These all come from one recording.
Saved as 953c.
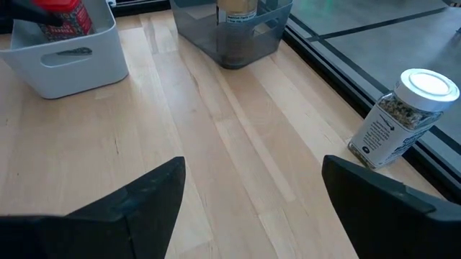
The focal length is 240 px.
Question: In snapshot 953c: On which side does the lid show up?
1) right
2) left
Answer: 1

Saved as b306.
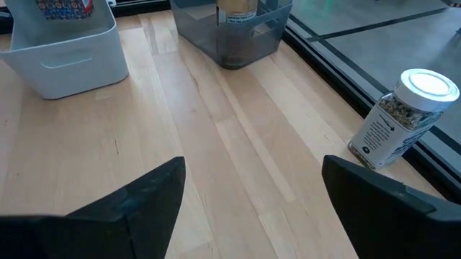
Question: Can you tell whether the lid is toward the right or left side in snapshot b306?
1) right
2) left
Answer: 1

